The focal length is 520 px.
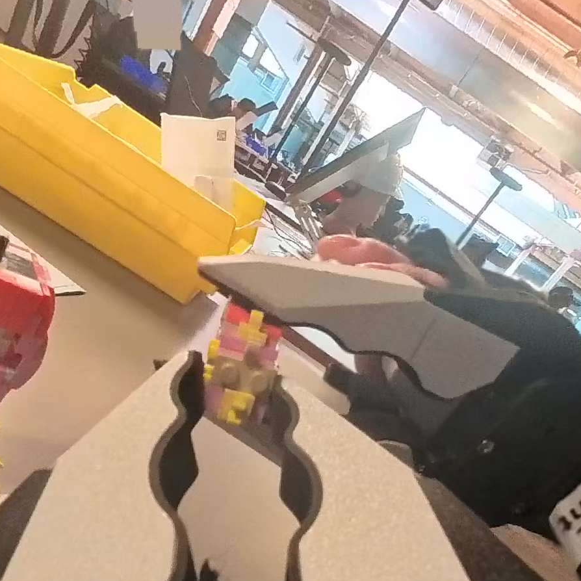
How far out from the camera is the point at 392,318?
159 millimetres

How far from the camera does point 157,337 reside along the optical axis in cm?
42.6

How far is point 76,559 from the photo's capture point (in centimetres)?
6.7

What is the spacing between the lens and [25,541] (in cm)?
7.0

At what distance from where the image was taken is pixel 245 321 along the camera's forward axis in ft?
0.461

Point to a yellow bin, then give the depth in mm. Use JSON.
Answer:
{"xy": [88, 164], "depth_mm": 506}

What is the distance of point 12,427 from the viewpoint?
0.228 m
